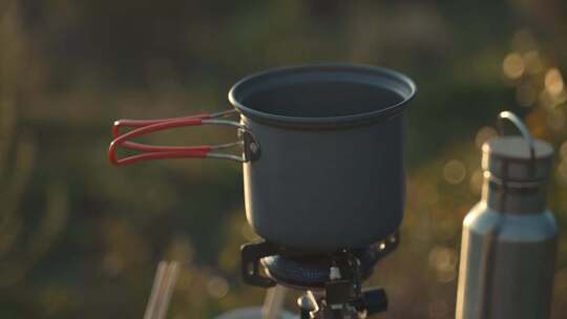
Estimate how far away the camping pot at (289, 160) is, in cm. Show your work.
Endpoints: (108, 144), (403, 177)
Physical size ≈ 20.7 cm
Size in the image = √((403 - 108)² + (177 - 144)²) = 297 px
Focal length ≈ 2110 px
Distance from the camera = focal length × physical size / size in the image = 2110 × 20.7 / 297 = 147.1 cm
